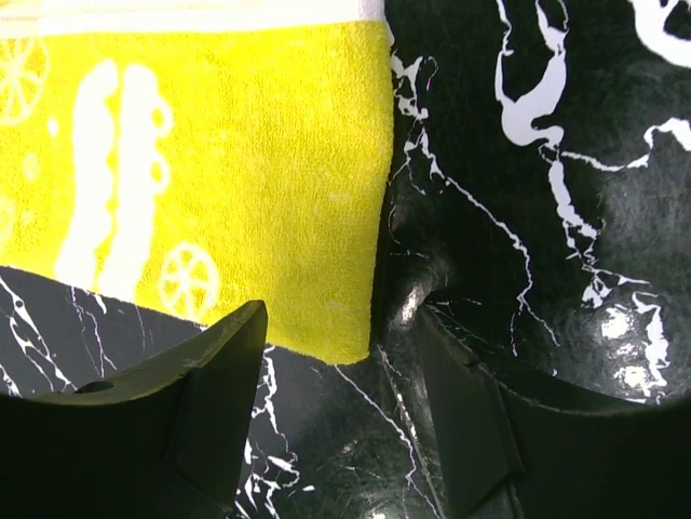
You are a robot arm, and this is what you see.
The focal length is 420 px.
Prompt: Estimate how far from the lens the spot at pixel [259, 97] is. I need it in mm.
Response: 144 mm

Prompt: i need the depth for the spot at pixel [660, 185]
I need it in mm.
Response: 118 mm

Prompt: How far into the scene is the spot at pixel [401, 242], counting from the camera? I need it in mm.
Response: 150 mm

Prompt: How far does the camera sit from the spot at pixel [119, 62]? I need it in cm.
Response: 16.3 cm

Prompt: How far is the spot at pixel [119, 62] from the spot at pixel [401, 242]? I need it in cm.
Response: 13.1 cm

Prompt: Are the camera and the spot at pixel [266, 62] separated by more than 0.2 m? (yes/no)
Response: no

